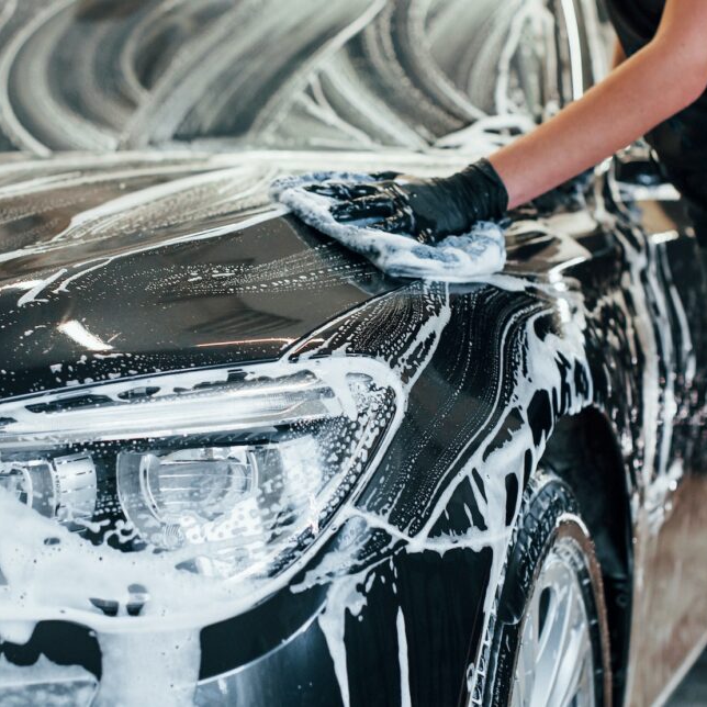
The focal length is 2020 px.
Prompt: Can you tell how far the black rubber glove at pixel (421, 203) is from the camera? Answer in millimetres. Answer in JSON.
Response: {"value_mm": 2257}

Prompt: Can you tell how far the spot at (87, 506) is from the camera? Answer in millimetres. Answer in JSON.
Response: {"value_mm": 1793}

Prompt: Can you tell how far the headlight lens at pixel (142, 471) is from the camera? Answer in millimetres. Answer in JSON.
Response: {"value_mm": 1811}

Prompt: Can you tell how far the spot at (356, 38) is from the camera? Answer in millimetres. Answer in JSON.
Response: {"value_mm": 2856}

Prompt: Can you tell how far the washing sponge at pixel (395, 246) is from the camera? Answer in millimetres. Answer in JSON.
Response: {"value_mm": 2108}

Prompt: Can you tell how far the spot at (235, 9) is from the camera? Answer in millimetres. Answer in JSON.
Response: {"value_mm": 2971}

